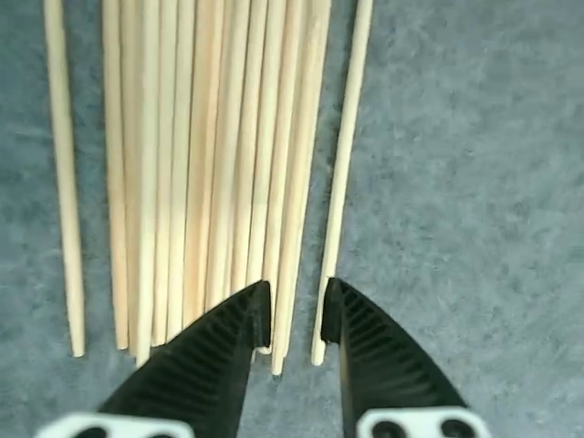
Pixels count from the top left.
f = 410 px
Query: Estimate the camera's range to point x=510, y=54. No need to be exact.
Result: ~18 cm
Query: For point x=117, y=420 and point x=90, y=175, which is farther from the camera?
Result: Point x=90, y=175
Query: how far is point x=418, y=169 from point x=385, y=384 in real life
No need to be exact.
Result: ~11 cm
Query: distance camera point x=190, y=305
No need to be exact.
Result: ~16 cm
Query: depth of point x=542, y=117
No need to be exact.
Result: ~18 cm
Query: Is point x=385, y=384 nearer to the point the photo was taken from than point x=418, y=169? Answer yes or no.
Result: Yes
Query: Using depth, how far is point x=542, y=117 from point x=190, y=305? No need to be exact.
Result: ~17 cm
